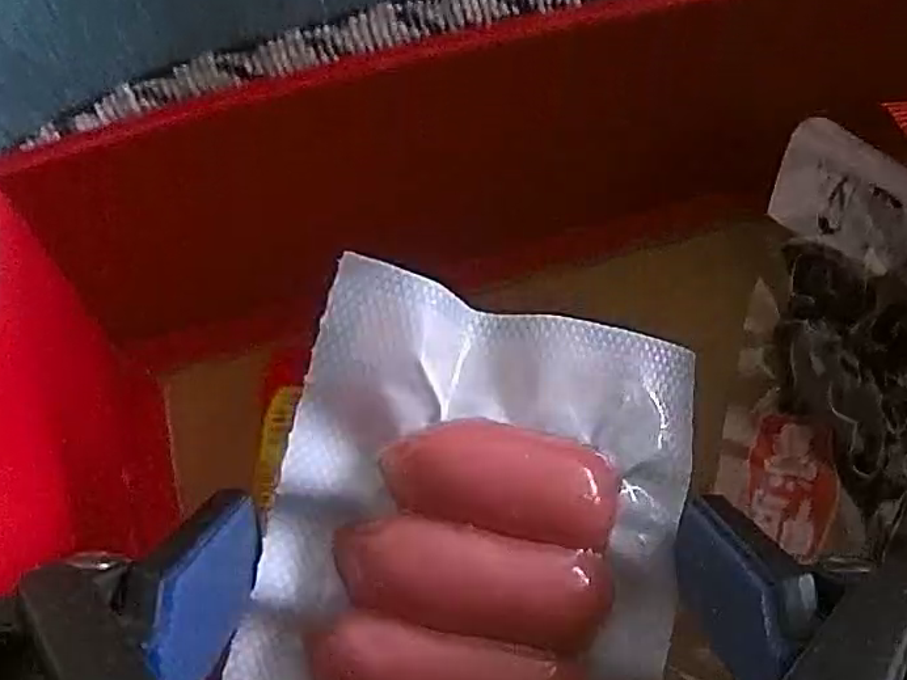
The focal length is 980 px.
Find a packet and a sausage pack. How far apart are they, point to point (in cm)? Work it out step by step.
Packet: pixel (405, 359), depth: about 15.7 cm
Sausage pack: pixel (463, 602), depth: about 14.2 cm
Difference across the image: about 3.7 cm
Depth difference = 15.7 - 14.2 = 1.5 cm
Straight-line distance = sqrt(difference across the image^2 + depth difference^2) = sqrt(3.7^2 + 1.5^2) = 4.0 cm
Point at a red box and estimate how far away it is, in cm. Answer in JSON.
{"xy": [180, 235], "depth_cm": 19.8}
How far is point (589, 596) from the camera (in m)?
0.143
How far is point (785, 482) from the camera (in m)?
0.182
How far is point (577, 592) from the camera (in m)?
0.143
